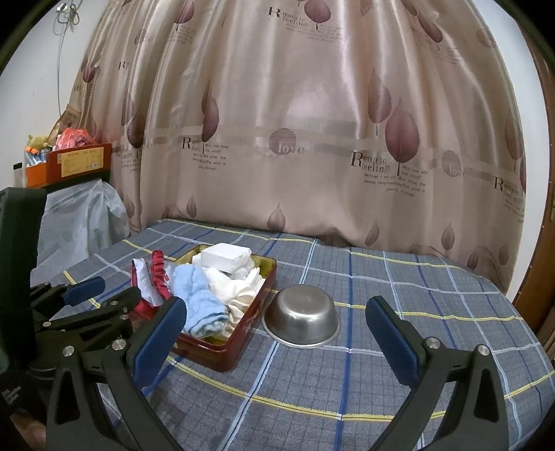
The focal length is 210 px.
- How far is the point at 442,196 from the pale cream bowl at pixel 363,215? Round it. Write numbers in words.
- Pale cream bowl not visible
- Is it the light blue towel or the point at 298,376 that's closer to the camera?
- The point at 298,376
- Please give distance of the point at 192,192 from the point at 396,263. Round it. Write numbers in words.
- Sixty-six centimetres
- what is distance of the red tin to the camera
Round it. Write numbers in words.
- Twenty-one centimetres
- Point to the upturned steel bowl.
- 301,320
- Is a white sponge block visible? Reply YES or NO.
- YES
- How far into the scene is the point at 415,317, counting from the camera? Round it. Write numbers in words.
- Thirty-two centimetres
